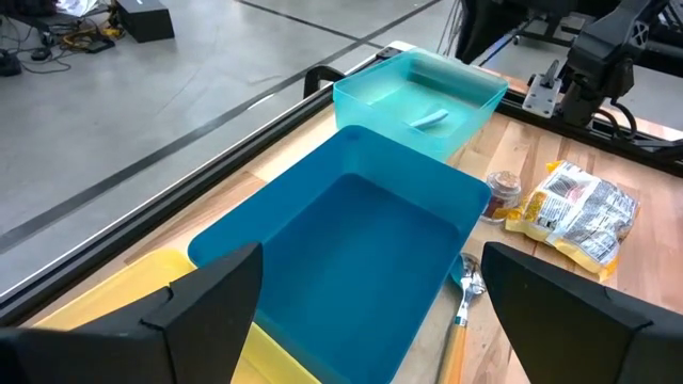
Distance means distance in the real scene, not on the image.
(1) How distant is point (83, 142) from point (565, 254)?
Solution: approx 225.8 centimetres
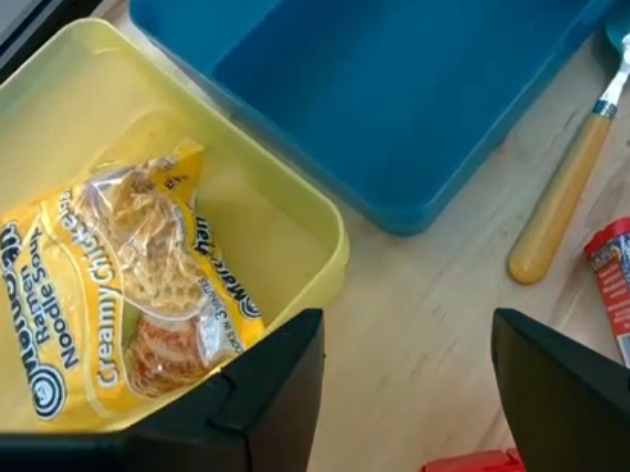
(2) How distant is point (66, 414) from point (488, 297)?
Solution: approx 20.2 centimetres
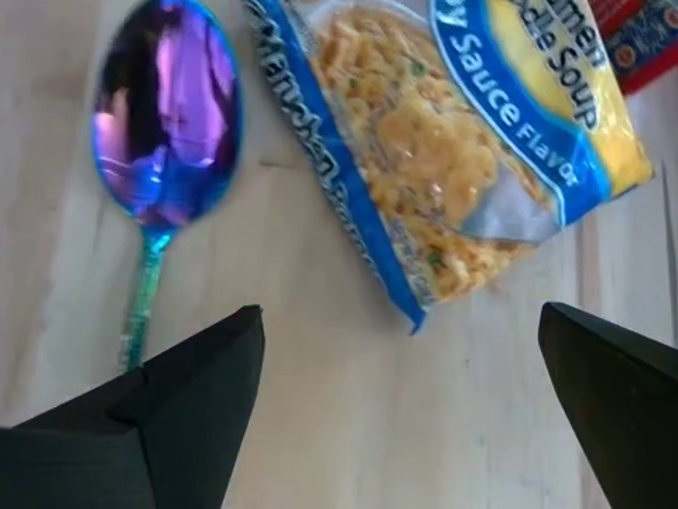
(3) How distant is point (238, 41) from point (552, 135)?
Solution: approx 11.1 centimetres
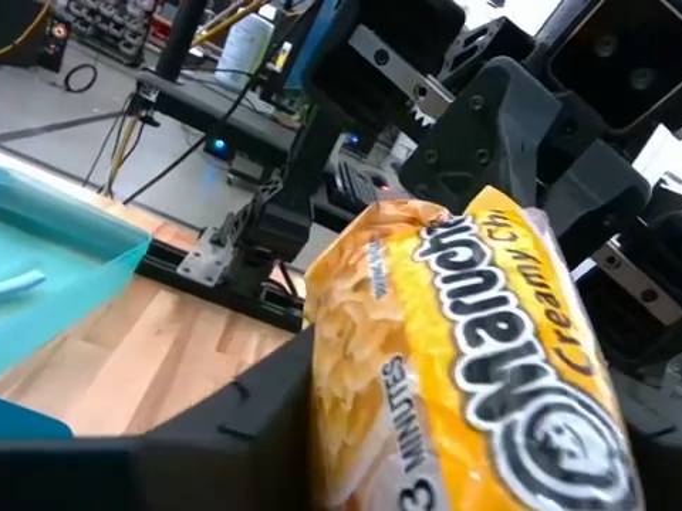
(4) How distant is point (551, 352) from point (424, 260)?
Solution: approx 2.8 centimetres
